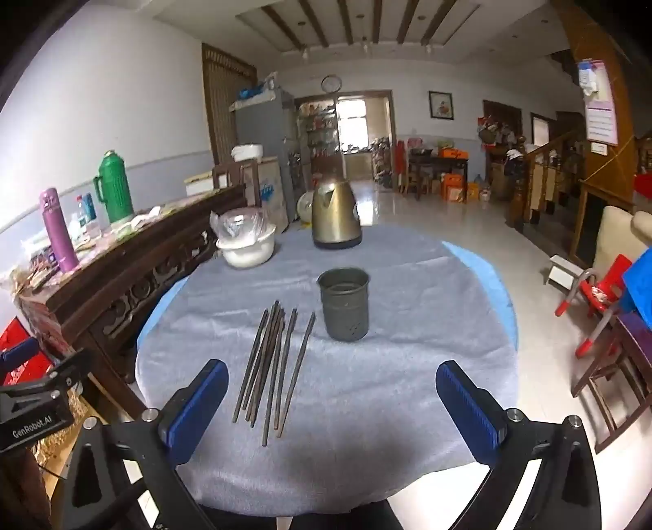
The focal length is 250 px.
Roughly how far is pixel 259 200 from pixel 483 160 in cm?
440.4

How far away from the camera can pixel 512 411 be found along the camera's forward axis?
6.1cm

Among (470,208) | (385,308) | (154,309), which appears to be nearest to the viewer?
(385,308)

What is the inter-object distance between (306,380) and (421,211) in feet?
10.80

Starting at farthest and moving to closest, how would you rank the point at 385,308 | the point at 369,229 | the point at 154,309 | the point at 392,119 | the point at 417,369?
1. the point at 392,119
2. the point at 369,229
3. the point at 154,309
4. the point at 385,308
5. the point at 417,369

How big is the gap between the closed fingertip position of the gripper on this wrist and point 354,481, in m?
0.20

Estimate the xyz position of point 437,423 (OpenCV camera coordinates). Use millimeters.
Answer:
(135, 169, 259)

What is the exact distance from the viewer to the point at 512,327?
371 mm

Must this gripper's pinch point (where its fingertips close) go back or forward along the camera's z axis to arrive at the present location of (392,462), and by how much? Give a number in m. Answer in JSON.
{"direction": "forward", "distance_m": 0.098}

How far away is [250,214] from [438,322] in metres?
0.53

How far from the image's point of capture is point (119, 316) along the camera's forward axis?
1.512 feet

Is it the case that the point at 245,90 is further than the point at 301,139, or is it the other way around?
the point at 301,139

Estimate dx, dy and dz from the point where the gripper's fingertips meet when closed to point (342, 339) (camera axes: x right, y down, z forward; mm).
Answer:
(21, 47, 275)

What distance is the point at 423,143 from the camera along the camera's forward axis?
12.399ft

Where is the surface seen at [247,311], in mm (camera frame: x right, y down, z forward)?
(-174, 50, 510)

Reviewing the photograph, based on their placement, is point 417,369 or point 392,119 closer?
point 417,369

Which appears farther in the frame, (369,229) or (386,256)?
(369,229)

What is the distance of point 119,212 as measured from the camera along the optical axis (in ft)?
2.30

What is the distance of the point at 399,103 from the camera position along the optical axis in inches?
137.68

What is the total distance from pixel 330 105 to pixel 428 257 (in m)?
4.55

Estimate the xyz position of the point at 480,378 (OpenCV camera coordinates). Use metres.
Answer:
(0.216, 0.130, 0.297)

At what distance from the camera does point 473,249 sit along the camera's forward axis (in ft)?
6.70

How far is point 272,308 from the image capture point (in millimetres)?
486

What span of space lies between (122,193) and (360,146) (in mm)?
4559

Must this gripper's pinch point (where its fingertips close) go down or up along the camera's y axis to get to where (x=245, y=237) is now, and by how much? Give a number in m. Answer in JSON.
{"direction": "up", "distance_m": 0.171}

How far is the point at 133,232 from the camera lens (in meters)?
0.53

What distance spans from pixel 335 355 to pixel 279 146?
2.93 m
